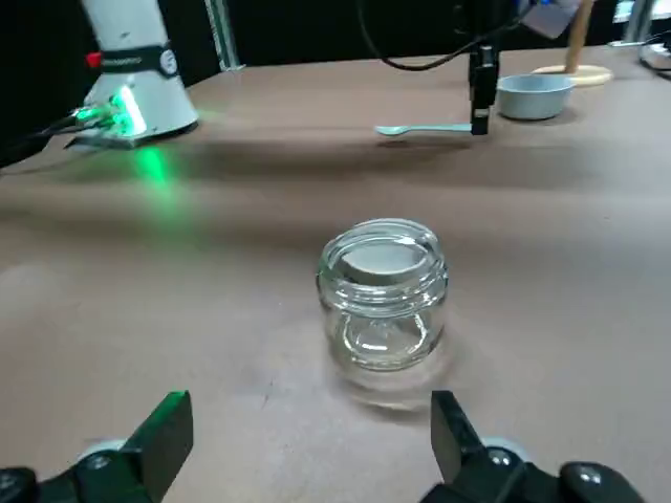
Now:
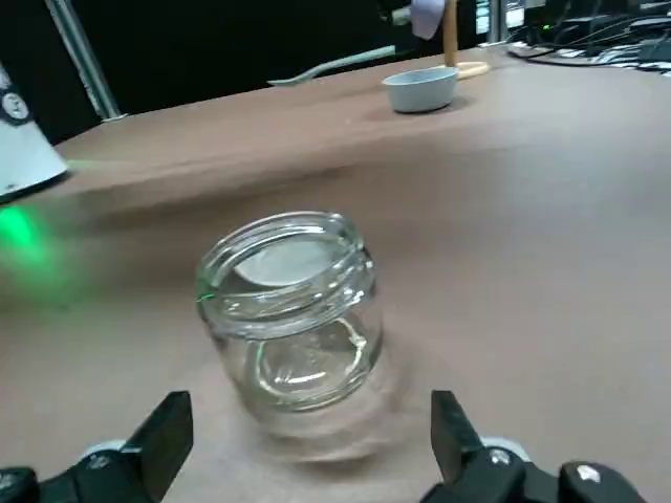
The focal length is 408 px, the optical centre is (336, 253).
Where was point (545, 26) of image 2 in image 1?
out of view
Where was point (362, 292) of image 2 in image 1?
[435, 298]
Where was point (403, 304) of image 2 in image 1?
[464, 308]
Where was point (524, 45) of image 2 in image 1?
[663, 50]
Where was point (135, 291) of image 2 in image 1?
[254, 247]
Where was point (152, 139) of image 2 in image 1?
[268, 99]
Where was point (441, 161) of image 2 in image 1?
[532, 180]
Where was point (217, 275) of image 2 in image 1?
[332, 259]
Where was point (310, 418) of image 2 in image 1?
[377, 376]
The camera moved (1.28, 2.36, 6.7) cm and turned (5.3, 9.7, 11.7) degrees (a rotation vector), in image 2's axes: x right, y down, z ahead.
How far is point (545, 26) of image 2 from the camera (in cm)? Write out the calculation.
Same point in image 1: out of view, so can't triangulate
Depth by eye ~ 93.6 cm
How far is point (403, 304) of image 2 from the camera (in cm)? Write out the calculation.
Same point in image 1: (464, 308)
Lens distortion: small
Without the rotation = (464, 308) rotated by (-5.3, -9.7, -11.7) degrees = (405, 324)
Disparity in y = 324 - 304 = 20 px
Pixels from centre = 324 - 253 = 71 px
Depth = (focal length * move down - pixels from centre * move ahead) / disparity = (408 * 2.36 - 71 * 6.7) / 20 = (962.88 - 475.7) / 20 = 487.18 / 20 = 24.4 cm
